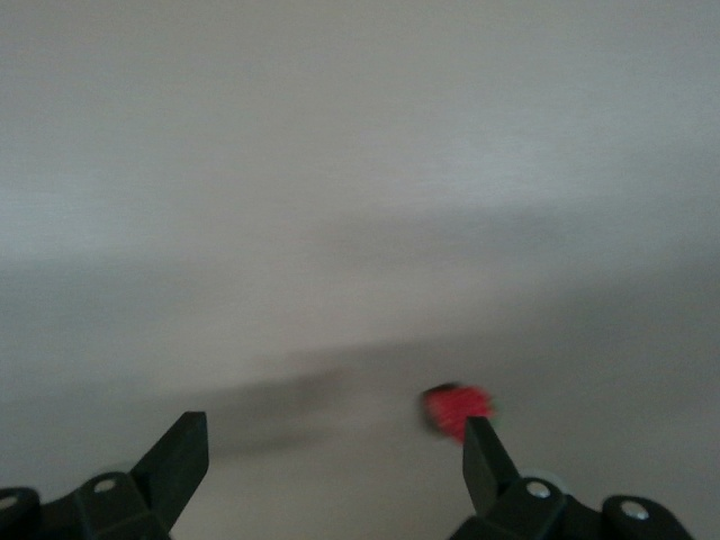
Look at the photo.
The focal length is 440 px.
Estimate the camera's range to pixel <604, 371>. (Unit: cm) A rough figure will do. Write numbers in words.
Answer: twenty-six centimetres
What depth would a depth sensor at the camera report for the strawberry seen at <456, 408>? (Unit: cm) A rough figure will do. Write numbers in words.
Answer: twenty-three centimetres
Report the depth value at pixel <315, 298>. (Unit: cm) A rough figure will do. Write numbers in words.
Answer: twenty-three centimetres
